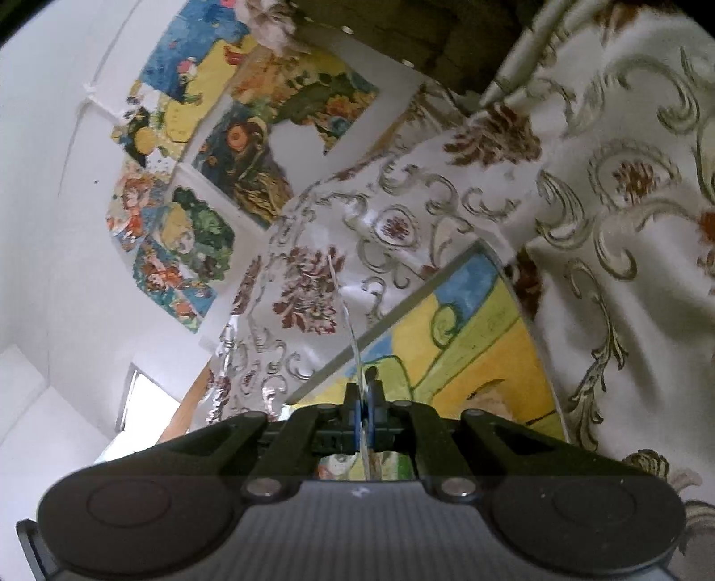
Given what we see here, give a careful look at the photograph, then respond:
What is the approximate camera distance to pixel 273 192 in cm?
92.2

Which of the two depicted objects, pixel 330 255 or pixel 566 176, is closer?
pixel 566 176

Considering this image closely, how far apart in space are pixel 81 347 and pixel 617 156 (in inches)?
84.92

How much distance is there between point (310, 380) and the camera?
0.43 metres

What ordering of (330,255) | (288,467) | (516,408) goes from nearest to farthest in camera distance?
(288,467) → (516,408) → (330,255)

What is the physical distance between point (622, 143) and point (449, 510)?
25.5cm

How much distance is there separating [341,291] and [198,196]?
2.536 ft

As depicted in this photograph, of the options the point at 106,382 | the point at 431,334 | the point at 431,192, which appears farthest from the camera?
the point at 106,382

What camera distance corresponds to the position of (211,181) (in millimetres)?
914

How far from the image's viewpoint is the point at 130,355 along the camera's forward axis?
4.402ft

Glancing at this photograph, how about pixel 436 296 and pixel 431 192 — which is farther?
pixel 431 192

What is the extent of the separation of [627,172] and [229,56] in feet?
3.36

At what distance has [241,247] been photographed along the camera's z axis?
1016 millimetres

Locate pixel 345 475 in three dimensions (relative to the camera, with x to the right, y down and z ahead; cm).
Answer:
(-1.7, 17.1, 31.4)

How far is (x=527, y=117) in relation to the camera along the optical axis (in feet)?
1.04

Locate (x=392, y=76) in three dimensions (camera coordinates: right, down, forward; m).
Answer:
(0.083, -0.630, 0.730)

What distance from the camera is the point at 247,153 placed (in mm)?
868

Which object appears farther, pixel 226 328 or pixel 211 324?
pixel 211 324

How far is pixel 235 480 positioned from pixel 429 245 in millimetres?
348

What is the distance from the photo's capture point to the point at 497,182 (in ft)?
1.11

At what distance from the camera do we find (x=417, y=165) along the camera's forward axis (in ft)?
1.40

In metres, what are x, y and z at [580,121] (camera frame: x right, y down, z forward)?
(0.167, -0.144, 0.181)

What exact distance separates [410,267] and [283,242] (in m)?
0.33
